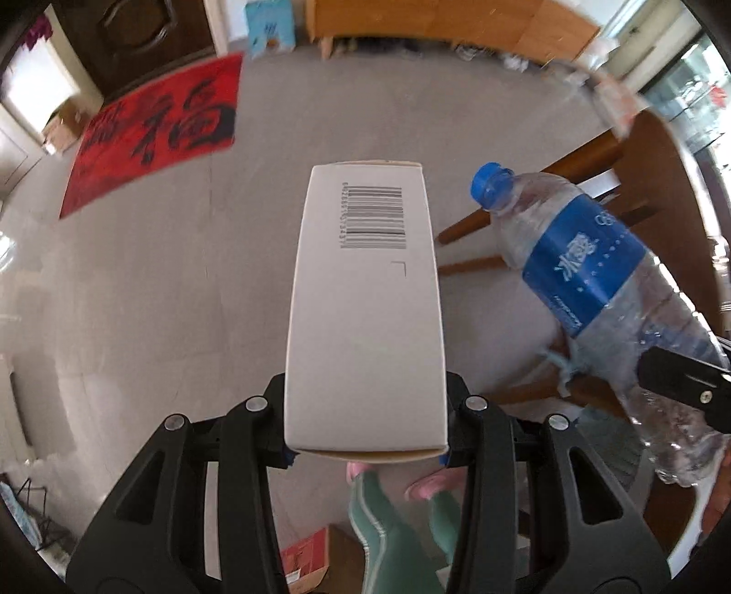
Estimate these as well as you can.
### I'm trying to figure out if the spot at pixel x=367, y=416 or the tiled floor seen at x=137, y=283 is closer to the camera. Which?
Comparing the spot at pixel x=367, y=416 and the tiled floor seen at x=137, y=283, the smaller distance from the camera belongs to the spot at pixel x=367, y=416.

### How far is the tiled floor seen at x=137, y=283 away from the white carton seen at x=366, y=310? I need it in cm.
The 3D distance between the tiled floor seen at x=137, y=283 and the white carton seen at x=366, y=310 comes to 102.5 cm.

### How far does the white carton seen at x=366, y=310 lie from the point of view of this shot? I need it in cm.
The white carton seen at x=366, y=310 sits 7.9 cm from the camera.

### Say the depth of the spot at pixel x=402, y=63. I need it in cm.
The spot at pixel x=402, y=63 is at a depth of 104.1 cm.

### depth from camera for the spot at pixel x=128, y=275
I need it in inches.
The camera sees the spot at pixel x=128, y=275 at a depth of 28.8 in.

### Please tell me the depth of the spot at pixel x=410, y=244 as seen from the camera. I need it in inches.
Looking through the camera, the spot at pixel x=410, y=244 is about 3.5 in away.

